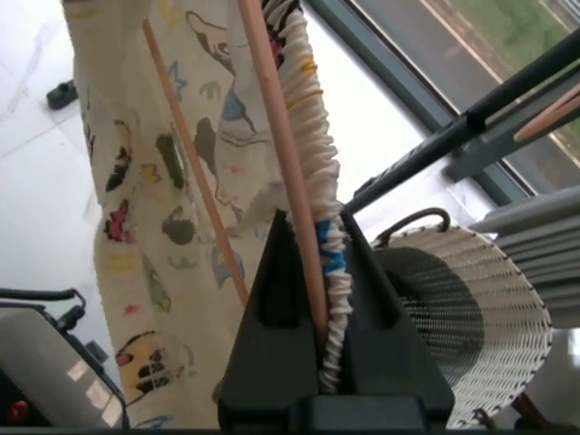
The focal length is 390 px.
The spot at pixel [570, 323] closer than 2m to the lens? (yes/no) yes
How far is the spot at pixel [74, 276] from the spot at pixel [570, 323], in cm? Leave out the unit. 129.7
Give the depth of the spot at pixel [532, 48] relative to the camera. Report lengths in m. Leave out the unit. 0.995
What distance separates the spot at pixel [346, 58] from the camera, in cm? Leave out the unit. 123.0
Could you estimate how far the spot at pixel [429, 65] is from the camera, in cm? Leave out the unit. 118.6
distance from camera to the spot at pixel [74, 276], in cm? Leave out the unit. 90.3
